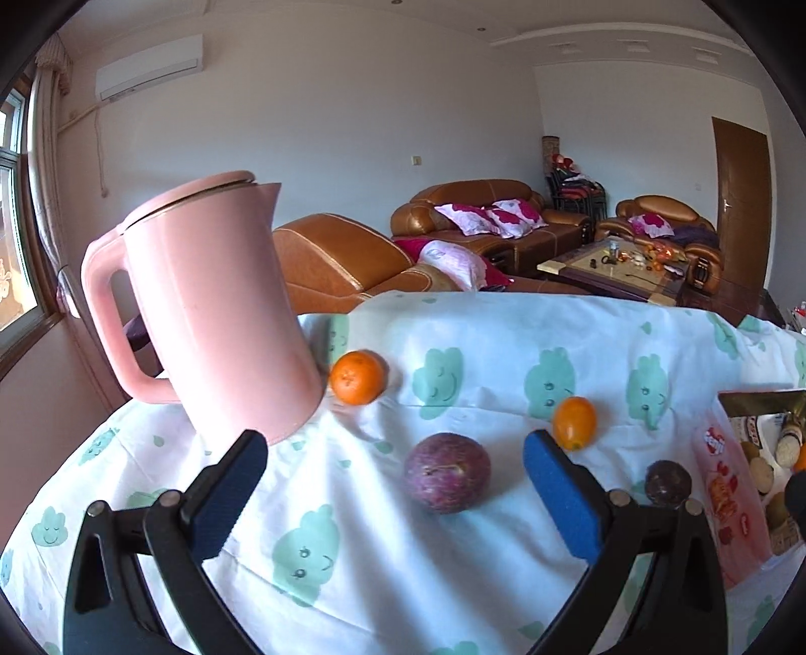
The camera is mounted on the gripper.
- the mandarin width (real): 5.2 centimeters
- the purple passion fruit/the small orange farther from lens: The small orange
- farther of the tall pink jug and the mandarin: The mandarin
